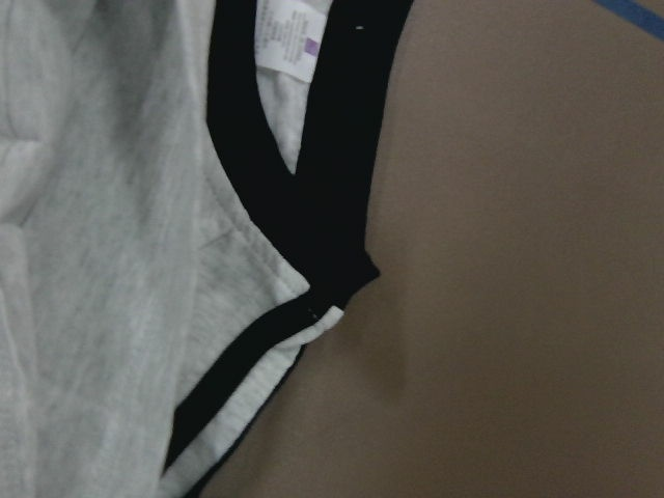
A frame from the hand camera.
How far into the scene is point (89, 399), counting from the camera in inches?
5.9 in

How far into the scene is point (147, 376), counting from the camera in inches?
6.0 in

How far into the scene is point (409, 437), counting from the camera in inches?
7.6 in

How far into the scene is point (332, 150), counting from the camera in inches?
6.8 in

